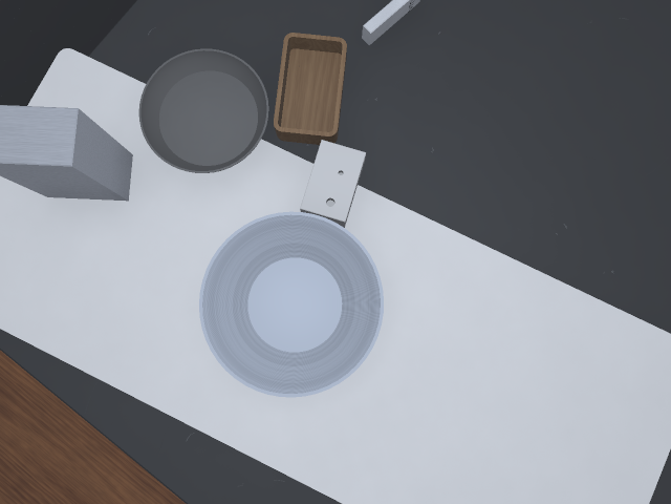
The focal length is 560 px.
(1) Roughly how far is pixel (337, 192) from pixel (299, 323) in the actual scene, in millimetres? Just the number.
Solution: 113
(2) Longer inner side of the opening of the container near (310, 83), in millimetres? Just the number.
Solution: 81
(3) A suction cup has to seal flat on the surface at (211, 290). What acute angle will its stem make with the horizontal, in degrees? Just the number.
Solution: 36
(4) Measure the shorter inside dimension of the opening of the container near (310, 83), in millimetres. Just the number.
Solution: 47
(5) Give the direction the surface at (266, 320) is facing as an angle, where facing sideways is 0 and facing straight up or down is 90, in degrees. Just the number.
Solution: 90
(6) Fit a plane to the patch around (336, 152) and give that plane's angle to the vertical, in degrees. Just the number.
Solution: 90
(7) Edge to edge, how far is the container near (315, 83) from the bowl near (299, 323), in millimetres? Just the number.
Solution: 73
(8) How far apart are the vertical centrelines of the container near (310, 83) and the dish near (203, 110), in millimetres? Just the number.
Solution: 93
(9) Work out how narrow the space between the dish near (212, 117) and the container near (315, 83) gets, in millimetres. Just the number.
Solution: 5
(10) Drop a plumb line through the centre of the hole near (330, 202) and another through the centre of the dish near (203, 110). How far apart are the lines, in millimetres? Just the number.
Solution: 134
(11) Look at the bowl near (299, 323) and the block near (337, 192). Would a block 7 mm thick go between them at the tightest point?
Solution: Yes
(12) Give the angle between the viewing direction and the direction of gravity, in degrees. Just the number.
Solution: 8
